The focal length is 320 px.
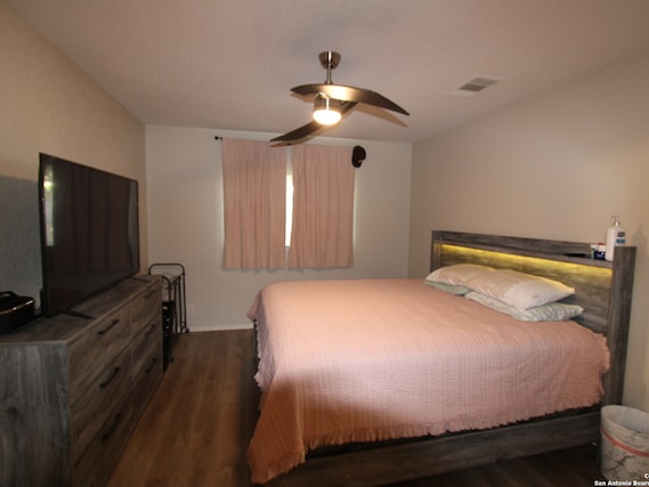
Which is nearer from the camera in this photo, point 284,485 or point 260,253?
point 284,485

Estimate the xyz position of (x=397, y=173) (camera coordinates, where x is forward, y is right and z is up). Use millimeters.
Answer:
(4451, 1017, 968)

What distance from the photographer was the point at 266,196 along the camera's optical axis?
395cm

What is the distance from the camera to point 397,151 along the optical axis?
4428mm

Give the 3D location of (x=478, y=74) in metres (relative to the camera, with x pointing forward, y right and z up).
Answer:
(2.25, 1.08, 1.19)

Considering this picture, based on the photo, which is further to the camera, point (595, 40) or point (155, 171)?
point (155, 171)

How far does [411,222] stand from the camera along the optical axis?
4.50 metres

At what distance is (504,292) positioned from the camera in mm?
2265

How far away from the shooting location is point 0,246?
1.59 meters

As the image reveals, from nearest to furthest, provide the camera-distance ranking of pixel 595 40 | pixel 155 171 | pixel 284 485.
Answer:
1. pixel 284 485
2. pixel 595 40
3. pixel 155 171

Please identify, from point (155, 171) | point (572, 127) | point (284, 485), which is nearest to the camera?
point (284, 485)

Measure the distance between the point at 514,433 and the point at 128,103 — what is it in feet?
12.8

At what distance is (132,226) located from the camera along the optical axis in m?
2.58

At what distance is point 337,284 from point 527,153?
2014 mm

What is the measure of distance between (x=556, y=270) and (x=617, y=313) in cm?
52

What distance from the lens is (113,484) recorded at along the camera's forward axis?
173 centimetres

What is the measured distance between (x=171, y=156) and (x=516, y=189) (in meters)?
3.64

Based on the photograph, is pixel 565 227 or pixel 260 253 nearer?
pixel 565 227

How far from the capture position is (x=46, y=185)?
1441 mm

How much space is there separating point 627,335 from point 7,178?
11.8 ft

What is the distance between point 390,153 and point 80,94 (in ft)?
11.1

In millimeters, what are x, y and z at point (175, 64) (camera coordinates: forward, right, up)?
(2183, -1011, 1213)

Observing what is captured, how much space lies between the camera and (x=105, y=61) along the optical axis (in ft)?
7.09
